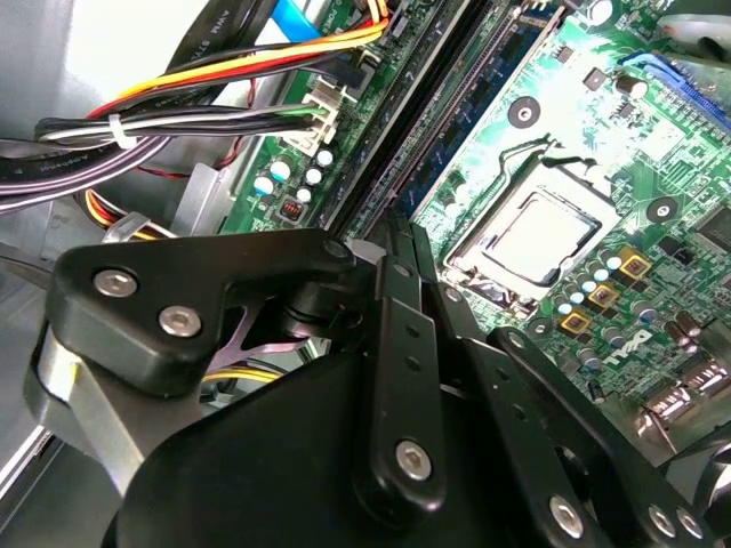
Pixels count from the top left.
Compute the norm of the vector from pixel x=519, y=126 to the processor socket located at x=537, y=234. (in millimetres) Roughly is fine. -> Approx. 47 millimetres
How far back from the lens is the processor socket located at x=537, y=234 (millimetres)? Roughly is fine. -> Approx. 191 millimetres
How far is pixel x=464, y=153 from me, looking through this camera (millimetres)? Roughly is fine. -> Approx. 179 millimetres
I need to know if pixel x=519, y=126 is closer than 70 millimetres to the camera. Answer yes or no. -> No
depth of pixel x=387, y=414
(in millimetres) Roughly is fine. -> Approx. 69 millimetres
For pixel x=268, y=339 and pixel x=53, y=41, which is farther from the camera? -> Pixel x=53, y=41
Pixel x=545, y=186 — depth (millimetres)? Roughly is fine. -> Approx. 181 millimetres
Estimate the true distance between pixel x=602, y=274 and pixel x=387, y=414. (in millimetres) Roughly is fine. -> Approx. 165 millimetres
